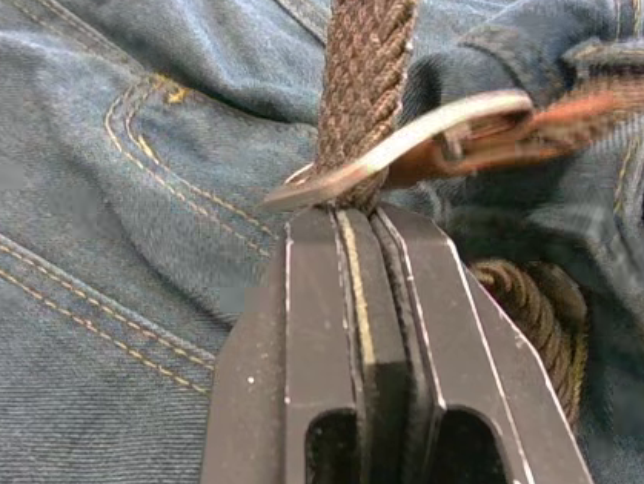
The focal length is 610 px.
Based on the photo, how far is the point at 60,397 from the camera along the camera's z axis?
14.2 cm

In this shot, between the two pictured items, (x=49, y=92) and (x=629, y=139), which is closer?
(x=629, y=139)

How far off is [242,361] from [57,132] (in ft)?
0.48

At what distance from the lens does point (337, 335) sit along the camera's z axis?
0.06 meters

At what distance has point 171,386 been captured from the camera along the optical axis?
141 millimetres

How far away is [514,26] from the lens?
5.00 inches

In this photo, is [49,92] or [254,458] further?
[49,92]

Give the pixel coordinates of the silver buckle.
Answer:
[418,142]

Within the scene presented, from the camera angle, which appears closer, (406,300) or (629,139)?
(406,300)

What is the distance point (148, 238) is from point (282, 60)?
0.08 metres

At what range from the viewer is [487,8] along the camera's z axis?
0.779ft

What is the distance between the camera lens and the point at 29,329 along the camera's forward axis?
150 mm

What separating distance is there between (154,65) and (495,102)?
14.2 cm

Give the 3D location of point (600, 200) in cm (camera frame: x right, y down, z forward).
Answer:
(4.4, -0.7, 9.6)

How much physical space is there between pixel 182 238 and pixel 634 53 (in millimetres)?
112

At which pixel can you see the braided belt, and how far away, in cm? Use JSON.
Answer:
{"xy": [365, 76], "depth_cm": 8.9}

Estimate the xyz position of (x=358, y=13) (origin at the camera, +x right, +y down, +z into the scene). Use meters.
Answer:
(0.006, -0.035, 0.090)

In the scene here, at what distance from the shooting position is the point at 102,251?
0.536 ft

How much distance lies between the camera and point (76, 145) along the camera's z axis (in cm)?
17.6
